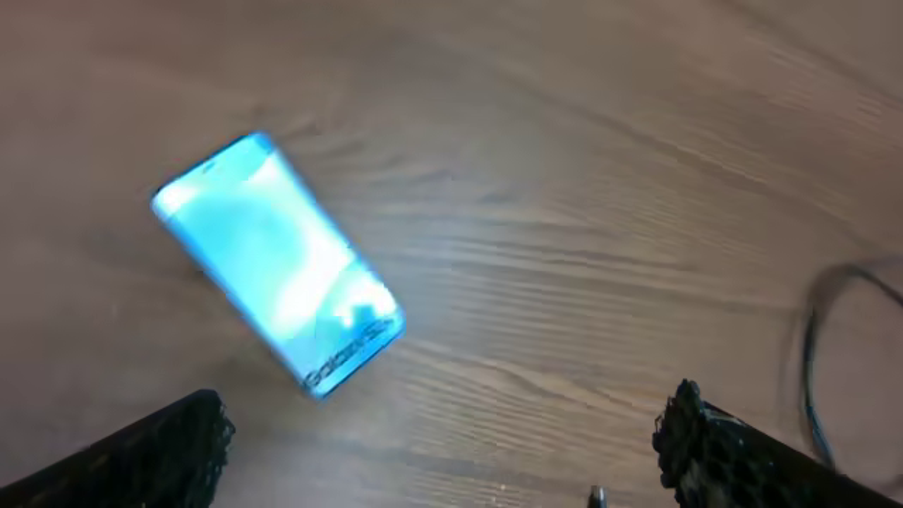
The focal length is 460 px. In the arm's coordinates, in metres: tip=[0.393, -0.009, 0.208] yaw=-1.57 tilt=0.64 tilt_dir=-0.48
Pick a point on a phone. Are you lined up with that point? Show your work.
Phone: pixel (240, 210)
Spot straight below the gripper: (344, 340)
Offset right in the picture ~ -0.064 m
Offset up in the picture ~ 0.077 m
Picture right, in the arm's axes = (cos(yaw), sin(yaw)) = (cos(-1.57), sin(-1.57)) = (0.001, -1.000)
Picture up, in the arm's axes = (-sin(yaw), cos(yaw)) = (1.000, 0.001)
Move = offset right * picture right + offset up * picture up = -0.064 * (0.001, -1.000) + 0.077 * (1.000, 0.001) = (0.077, 0.064) m
Target = tip + move = (0.393, -0.009) + (0.077, 0.064) = (0.470, 0.055) m
Length of the move = sqrt(0.077**2 + 0.064**2) = 0.100 m
Lined up (within 0.02 m)? 0.100 >= 0.02, so no
